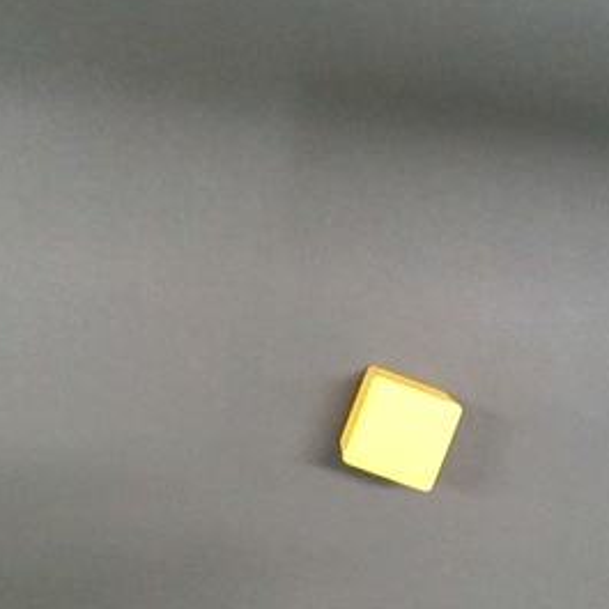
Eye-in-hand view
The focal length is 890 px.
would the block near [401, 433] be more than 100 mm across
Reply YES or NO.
NO.
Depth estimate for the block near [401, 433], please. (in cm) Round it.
47 cm.
